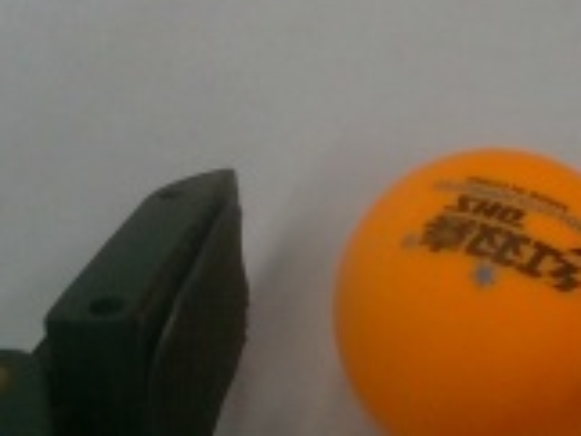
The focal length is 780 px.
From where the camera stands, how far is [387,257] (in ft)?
0.281

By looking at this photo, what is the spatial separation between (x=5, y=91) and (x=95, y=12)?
0.022 meters

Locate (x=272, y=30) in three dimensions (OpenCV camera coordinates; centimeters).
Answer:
(-0.3, -3.4, 14.3)

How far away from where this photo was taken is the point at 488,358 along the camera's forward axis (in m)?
0.079

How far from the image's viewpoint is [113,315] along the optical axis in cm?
6.7

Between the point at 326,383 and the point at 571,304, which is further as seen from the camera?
the point at 326,383

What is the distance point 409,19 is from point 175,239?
3.36 inches

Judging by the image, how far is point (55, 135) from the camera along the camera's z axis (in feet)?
0.425

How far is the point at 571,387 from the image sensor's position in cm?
7.9

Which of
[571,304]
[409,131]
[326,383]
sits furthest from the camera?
[409,131]

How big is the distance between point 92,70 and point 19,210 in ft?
0.094

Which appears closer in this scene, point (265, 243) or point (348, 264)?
point (348, 264)

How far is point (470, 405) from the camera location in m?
0.082

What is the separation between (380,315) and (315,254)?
0.037m

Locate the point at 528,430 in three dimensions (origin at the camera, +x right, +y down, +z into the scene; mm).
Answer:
(25, 23, 81)

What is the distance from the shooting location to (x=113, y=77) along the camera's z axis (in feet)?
0.446

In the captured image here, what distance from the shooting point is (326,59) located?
140 mm

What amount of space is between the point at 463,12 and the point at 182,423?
10.4 cm

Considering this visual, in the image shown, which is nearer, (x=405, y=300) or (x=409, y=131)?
(x=405, y=300)

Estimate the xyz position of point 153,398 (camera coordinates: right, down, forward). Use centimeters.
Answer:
(-1.1, 1.5, 6.8)

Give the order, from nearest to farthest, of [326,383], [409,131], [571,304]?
[571,304], [326,383], [409,131]

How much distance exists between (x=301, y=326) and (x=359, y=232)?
0.092ft

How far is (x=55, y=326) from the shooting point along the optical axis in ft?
0.219
